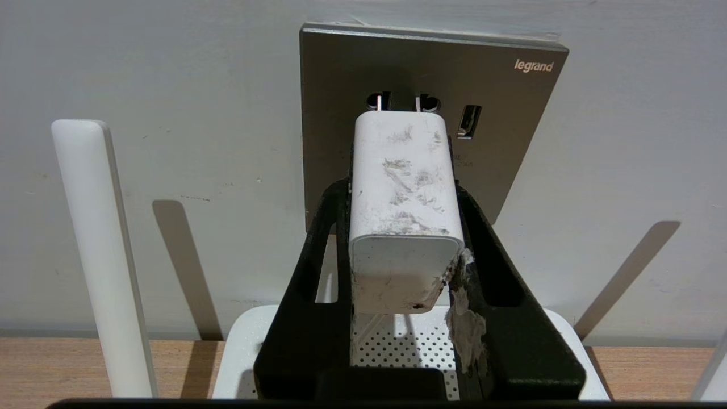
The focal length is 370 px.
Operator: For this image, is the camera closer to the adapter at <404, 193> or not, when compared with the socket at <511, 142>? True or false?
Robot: true
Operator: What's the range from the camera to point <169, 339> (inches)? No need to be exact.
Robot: 10
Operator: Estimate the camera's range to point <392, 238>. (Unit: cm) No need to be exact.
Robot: 8
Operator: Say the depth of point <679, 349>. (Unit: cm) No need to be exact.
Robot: 26
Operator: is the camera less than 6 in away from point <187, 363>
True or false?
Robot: false
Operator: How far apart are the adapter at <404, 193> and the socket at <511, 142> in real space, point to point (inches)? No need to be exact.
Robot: 3
